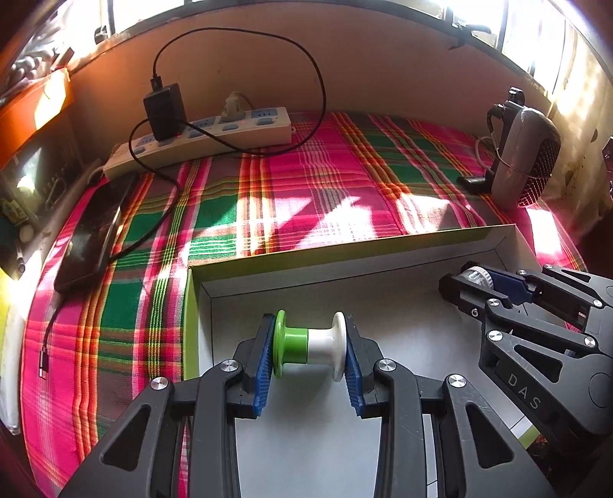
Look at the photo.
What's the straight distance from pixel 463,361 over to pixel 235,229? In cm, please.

18.5cm

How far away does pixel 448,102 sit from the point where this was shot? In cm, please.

31.1cm

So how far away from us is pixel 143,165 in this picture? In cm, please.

21.6cm

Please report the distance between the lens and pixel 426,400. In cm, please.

6.2cm

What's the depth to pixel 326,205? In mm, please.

191mm

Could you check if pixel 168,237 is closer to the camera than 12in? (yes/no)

yes

